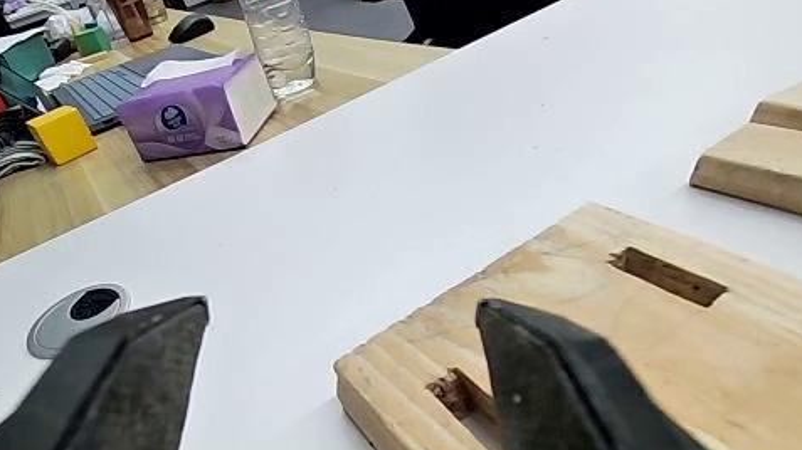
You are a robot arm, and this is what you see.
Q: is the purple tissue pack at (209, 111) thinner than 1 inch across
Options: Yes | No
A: No
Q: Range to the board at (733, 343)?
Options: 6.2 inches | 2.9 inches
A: 6.2 inches
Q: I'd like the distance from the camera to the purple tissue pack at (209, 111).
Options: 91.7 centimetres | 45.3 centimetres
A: 45.3 centimetres
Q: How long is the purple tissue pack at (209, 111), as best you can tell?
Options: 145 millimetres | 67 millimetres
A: 145 millimetres
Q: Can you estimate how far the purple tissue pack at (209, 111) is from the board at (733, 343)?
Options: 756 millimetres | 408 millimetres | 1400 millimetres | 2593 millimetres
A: 408 millimetres
